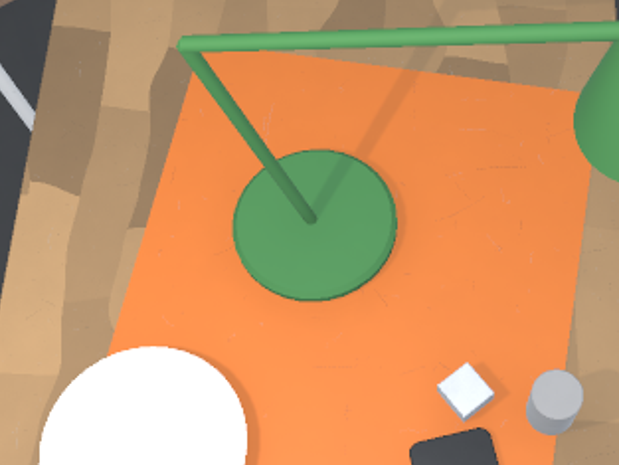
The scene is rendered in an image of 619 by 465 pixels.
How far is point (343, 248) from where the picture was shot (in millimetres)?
887

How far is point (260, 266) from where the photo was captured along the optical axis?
35.04 inches

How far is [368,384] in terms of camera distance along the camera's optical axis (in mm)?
846

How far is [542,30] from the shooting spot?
58.4 cm

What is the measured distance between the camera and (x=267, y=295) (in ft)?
2.939

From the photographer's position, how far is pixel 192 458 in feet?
2.736

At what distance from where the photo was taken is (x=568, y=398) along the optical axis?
2.495 ft

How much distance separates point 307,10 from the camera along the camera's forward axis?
40.62 inches

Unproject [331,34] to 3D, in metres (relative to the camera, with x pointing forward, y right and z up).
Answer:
(0.638, 0.015, 0.129)

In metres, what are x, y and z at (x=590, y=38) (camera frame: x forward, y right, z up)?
(0.575, 0.170, 0.117)

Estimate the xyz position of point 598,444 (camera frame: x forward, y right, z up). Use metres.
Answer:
(0.798, 0.250, -0.183)

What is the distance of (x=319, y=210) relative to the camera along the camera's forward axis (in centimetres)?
90.7
